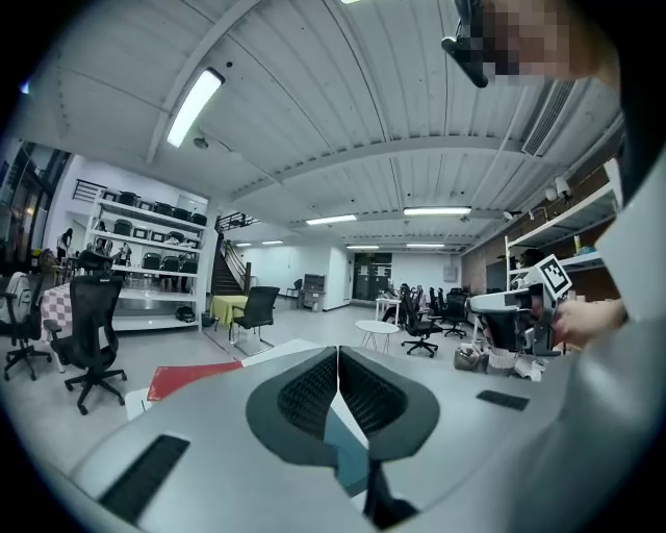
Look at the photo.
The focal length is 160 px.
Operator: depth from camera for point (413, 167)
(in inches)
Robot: The depth is 80.7 in.
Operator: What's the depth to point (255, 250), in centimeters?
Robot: 602.7 cm.
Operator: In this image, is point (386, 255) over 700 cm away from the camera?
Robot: No.
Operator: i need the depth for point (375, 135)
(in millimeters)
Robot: The depth is 1600 mm.
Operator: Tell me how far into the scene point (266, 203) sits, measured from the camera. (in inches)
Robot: Approximately 144.8 in.
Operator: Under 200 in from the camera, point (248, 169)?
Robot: Yes.
